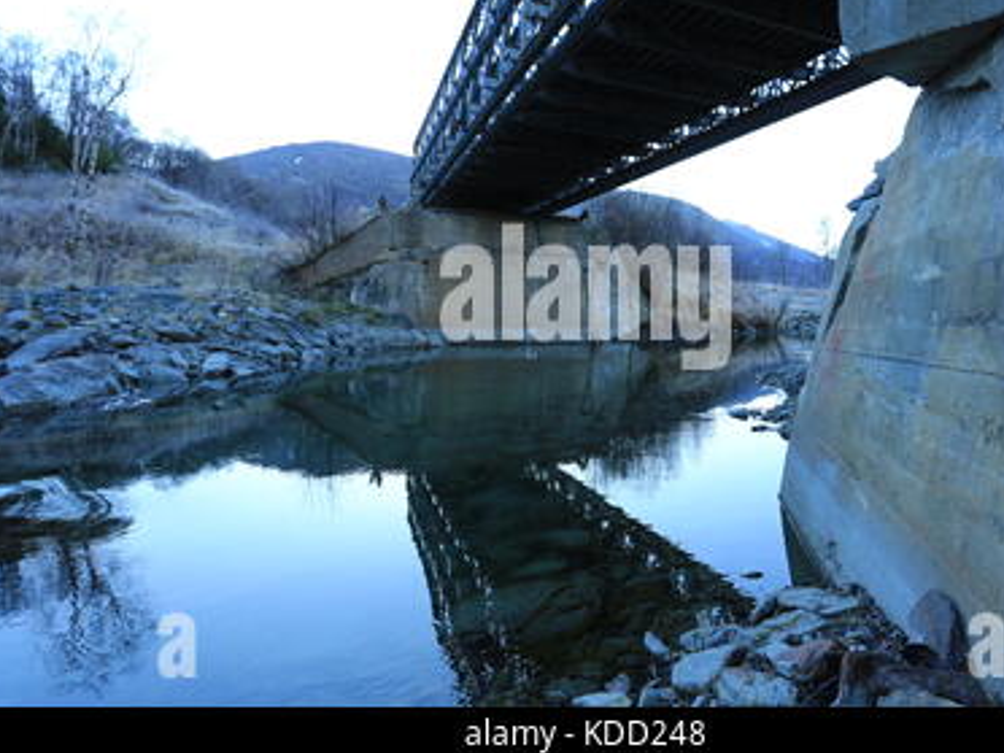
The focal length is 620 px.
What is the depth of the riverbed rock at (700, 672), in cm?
329.7
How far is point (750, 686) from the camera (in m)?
2.953
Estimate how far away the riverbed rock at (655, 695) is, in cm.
315.9
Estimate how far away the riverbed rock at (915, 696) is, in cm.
254.3
